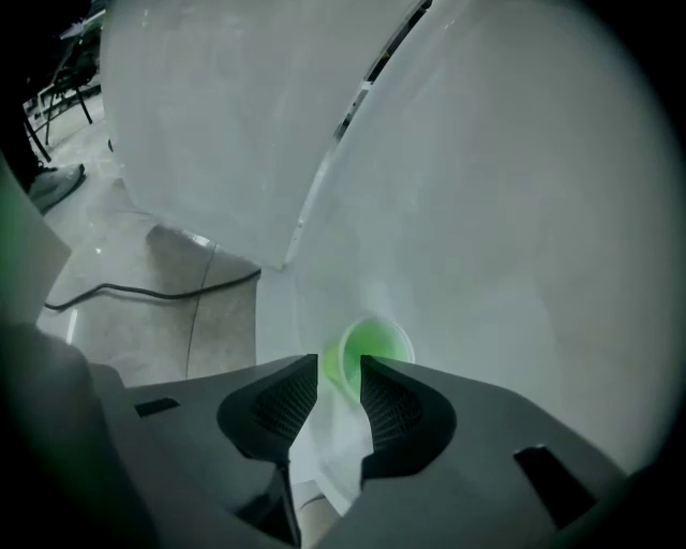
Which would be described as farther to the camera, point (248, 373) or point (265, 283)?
point (265, 283)

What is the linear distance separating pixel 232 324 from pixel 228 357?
4.5 cm

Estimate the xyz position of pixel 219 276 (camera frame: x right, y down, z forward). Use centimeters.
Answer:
(-18.5, 0.1, 21.2)

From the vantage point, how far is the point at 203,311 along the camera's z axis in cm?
18.2

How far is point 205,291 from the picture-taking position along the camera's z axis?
0.19 m

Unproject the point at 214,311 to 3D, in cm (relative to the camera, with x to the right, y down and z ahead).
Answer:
(-17.5, 5.0, 18.9)

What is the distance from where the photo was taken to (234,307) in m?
0.20

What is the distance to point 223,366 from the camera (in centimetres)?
16.6

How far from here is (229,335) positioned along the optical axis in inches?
7.33

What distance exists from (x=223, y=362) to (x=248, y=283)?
0.12 m

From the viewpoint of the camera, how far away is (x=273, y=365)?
0.256ft

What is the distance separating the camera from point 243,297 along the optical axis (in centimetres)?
21.6

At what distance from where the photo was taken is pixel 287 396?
0.07m

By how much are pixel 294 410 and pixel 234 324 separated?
6.82 inches

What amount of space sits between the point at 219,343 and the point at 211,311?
0.150 feet

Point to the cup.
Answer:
(375, 346)
